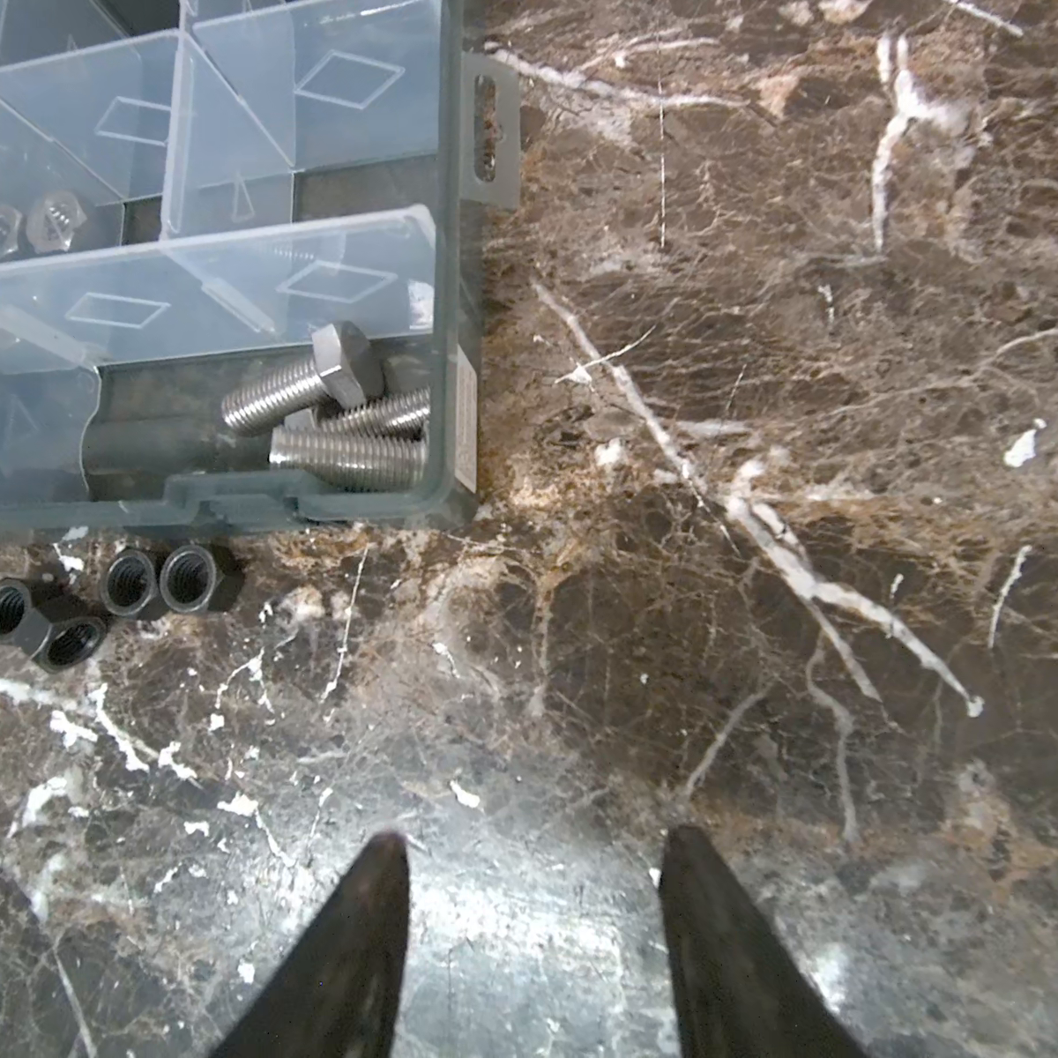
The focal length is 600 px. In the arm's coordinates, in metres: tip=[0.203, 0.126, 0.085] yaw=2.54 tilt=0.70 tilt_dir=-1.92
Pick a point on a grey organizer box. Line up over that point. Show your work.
Grey organizer box: pixel (252, 108)
Going straight down, the gripper lands at: (586, 769)
Error right in the image ≈ -0.097 m
Error up in the image ≈ 0.189 m
Image right, in the arm's axes = (cos(yaw), sin(yaw)) = (cos(2.54), sin(2.54)) = (-0.824, 0.566)
Image up, in the arm's axes = (-sin(yaw), cos(yaw)) = (-0.566, -0.824)
Move = error right * image right + error up * image up = -0.097 * (-0.824, 0.566) + 0.189 * (-0.566, -0.824) = (-0.027, -0.211) m
Target = tip + move = (0.203, 0.126) + (-0.027, -0.211) = (0.176, -0.085) m
Length of the move = sqrt((-0.027)^2 + (-0.211)^2) = 0.213 m
Lined up before moving (within 0.02 m)? 0.213 >= 0.02, so no
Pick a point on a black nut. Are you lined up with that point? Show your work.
Black nut: pixel (199, 570)
Going straight down, the gripper lands at: (586, 769)
Error right in the image ≈ -0.128 m
Error up in the image ≈ 0.055 m
Image right, in the arm's axes = (cos(yaw), sin(yaw)) = (cos(2.54), sin(2.54)) = (-0.824, 0.566)
Image up, in the arm's axes = (-sin(yaw), cos(yaw)) = (-0.566, -0.824)
Move = error right * image right + error up * image up = -0.128 * (-0.824, 0.566) + 0.055 * (-0.566, -0.824) = (0.074, -0.118) m
Target = tip + move = (0.203, 0.126) + (0.074, -0.118) = (0.277, 0.008) m
Length of the move = sqrt(0.074^2 + (-0.118)^2) = 0.139 m
Lined up (within 0.02 m)? 0.139 >= 0.02, so no
